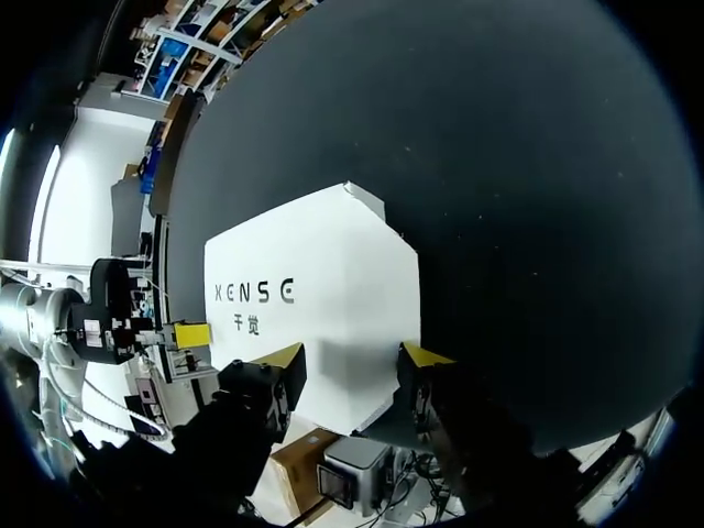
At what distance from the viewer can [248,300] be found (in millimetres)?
158

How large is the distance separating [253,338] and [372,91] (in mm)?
223

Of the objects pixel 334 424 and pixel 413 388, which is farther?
pixel 334 424

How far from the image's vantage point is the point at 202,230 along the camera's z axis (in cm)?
33.7

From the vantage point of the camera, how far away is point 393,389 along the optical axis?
0.109m

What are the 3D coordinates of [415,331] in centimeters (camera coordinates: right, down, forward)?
(3.1, 3.4, 11.1)

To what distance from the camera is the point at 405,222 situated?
0.459 feet

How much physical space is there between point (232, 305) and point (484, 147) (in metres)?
0.217

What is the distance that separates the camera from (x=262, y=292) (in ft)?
0.485

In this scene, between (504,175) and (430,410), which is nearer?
(430,410)

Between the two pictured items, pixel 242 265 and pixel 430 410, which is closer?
pixel 430 410

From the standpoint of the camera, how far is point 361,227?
0.369 ft

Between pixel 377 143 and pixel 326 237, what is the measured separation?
3.48 inches

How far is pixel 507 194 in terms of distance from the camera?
4.14 inches

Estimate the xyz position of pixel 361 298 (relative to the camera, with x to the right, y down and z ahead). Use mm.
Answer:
(3, 16, 110)

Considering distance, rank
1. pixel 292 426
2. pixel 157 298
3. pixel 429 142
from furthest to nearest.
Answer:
pixel 292 426 → pixel 157 298 → pixel 429 142

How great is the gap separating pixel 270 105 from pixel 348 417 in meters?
0.358

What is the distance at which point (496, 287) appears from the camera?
10.8 centimetres

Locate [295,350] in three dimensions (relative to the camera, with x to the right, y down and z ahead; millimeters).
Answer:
(-28, 40, 101)

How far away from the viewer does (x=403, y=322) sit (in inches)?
4.34

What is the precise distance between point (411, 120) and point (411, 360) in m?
0.153

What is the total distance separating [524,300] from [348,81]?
233 millimetres

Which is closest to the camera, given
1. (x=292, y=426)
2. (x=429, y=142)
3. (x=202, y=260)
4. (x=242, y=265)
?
(x=429, y=142)
